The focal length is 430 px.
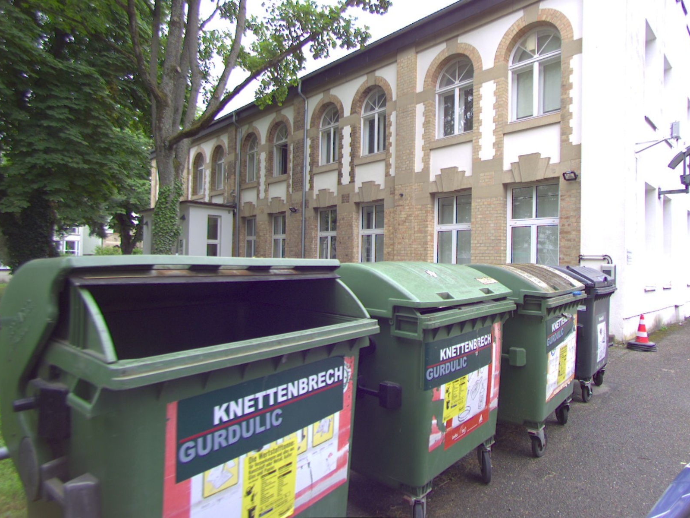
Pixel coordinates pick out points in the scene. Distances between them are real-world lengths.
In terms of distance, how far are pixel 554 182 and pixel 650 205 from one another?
2497 mm

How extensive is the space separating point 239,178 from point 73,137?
7624 millimetres

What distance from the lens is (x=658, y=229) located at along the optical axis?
32.3 feet

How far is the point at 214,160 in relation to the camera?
21.0m

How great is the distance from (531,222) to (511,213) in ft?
1.77

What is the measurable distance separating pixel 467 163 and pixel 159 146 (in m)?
7.41

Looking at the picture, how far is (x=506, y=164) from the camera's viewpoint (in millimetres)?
9932

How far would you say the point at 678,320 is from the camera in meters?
11.6

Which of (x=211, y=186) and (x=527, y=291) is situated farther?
(x=211, y=186)

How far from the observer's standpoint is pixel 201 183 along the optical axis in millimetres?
22663

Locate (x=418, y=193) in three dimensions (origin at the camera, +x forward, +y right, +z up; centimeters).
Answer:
(1171, 203, 173)

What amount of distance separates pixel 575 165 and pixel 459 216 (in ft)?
11.1

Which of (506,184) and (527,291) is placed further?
(506,184)

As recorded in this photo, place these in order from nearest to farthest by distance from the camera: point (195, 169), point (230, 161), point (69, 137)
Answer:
point (69, 137) → point (230, 161) → point (195, 169)

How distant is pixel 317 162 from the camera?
49.9ft

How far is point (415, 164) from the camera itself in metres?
11.8

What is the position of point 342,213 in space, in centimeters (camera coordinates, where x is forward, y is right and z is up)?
(1394, -7, 143)

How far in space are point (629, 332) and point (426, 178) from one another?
5.85 m

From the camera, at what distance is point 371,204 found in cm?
1335

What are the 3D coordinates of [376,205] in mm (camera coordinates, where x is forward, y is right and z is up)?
(13394, 993, 1604)

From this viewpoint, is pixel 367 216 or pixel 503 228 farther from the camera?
pixel 367 216

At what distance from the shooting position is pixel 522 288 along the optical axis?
3.17 m

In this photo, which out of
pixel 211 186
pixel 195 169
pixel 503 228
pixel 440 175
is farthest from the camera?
pixel 195 169
